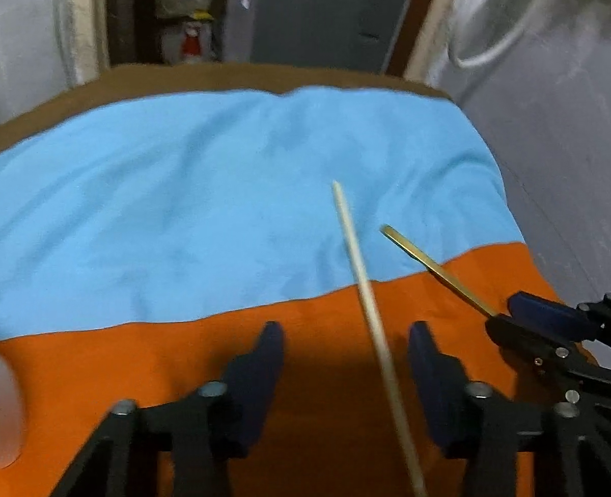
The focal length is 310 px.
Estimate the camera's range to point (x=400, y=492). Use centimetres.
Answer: 9.4
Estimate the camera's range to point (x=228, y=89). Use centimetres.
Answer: 20.6
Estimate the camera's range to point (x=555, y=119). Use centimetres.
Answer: 43.0
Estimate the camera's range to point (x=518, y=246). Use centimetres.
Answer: 19.1
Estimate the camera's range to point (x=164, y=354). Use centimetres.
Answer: 11.6
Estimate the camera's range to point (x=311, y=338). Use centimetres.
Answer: 13.2
